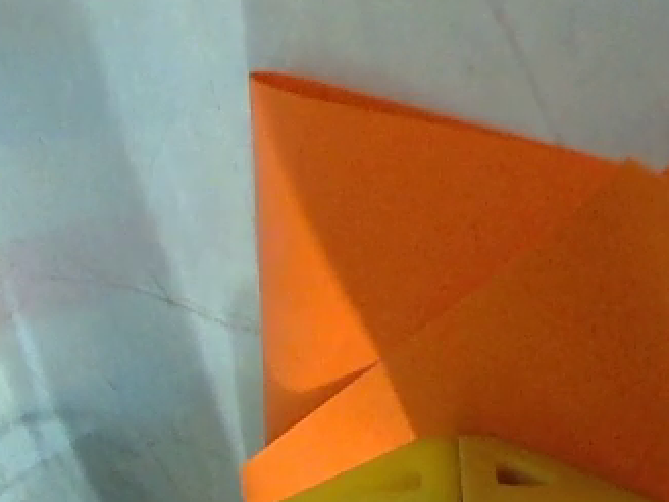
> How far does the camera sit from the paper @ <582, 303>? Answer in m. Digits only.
0.074
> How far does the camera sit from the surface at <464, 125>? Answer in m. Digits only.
0.081
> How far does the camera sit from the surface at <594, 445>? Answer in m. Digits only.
0.078
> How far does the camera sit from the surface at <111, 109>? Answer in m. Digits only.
0.143
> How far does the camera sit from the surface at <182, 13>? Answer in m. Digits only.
0.117
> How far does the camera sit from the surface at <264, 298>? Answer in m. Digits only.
0.117
